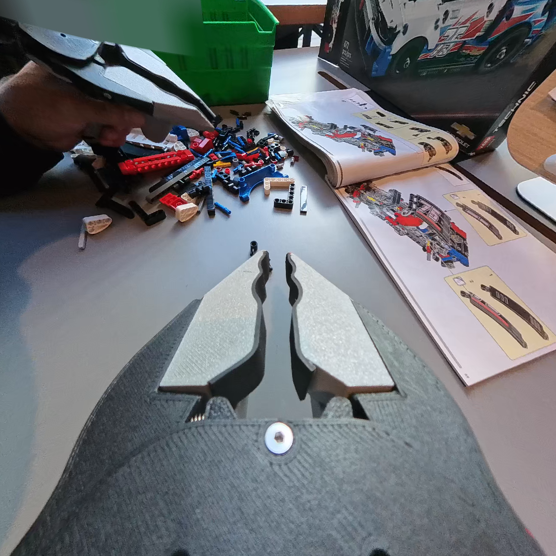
Please determine how far apart the point at x=342, y=156 and the point at x=485, y=491 are. Answer in a sentence. -> Taking depth into account, the point at x=342, y=156 and the point at x=485, y=491 are 30.8 centimetres apart.
What depth would a depth sensor at the camera report for the point at x=485, y=491? Answer in a sentence. -> The depth of the point at x=485, y=491 is 4.6 centimetres.
If I'm looking through this camera, how far away is the point at x=382, y=53? Answer in a sentence. -> The point at x=382, y=53 sits 43.3 centimetres from the camera.
